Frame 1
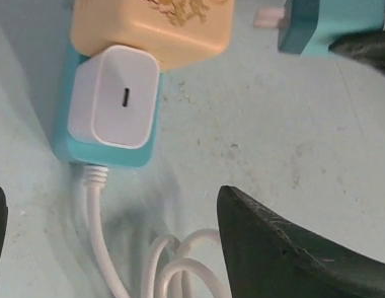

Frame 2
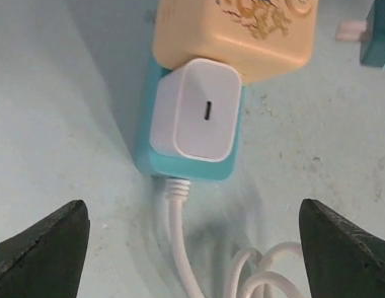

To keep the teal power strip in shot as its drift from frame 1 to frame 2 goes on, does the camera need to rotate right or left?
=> Right.
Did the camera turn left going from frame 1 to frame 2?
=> Yes.
